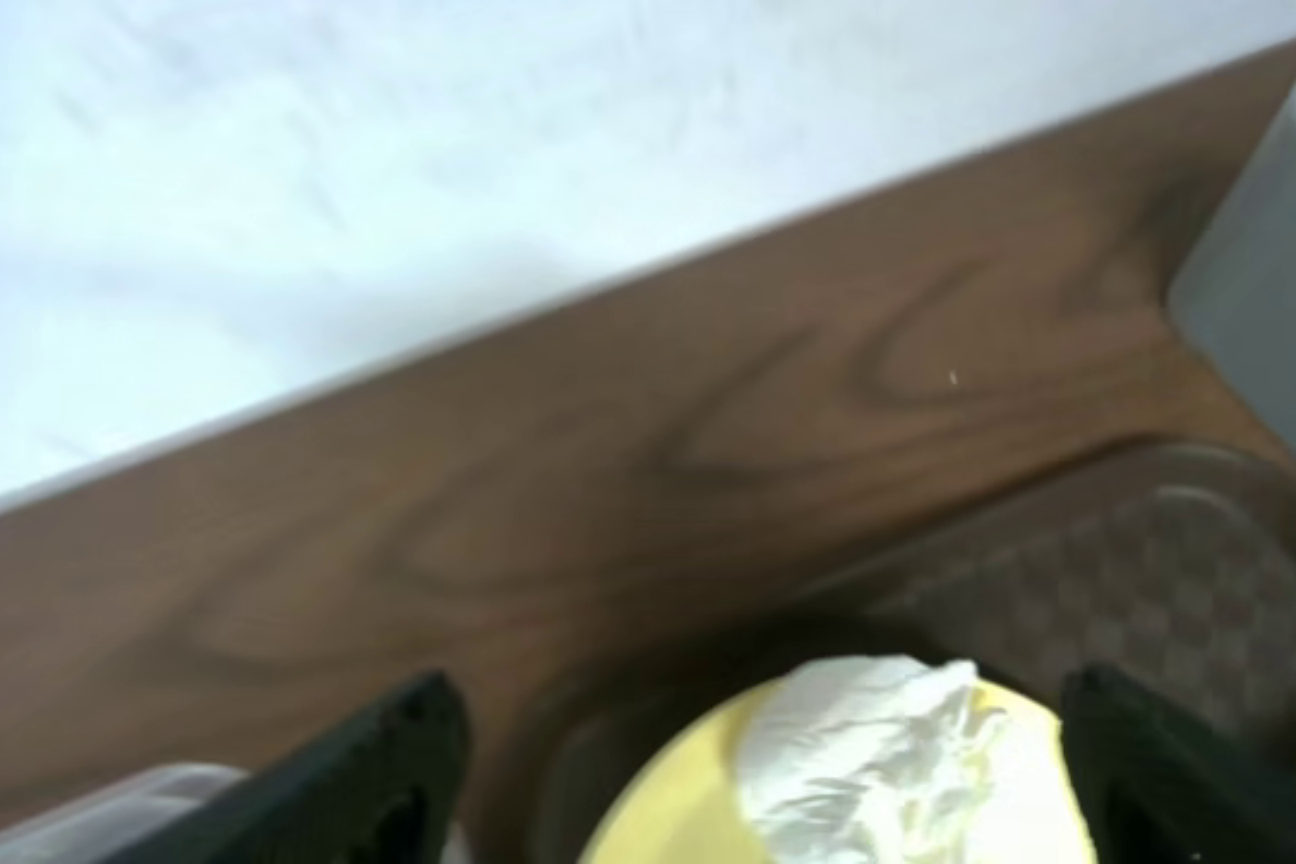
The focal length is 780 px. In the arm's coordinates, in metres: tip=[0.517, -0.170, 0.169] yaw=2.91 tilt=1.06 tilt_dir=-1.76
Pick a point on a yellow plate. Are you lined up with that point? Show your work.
Yellow plate: pixel (673, 824)
Going straight down, the gripper lands at: (790, 860)
Error right in the image ≈ -0.034 m
Error up in the image ≈ 0.007 m
Image right, in the arm's axes = (cos(yaw), sin(yaw)) = (cos(2.91), sin(2.91)) = (-0.973, 0.230)
Image up, in the arm's axes = (-sin(yaw), cos(yaw)) = (-0.230, -0.973)
Move = error right × image right + error up × image up = -0.034 × (-0.973, 0.230) + 0.007 × (-0.230, -0.973) = (0.031, -0.015) m
New position = tip + move = (0.517, -0.170) + (0.031, -0.015) = (0.548, -0.185) m
Distance to move = √(0.031² + (-0.015)²) = 0.034 m
Lined up (within 0.02 m)? 0.034 ≥ 0.02, so no
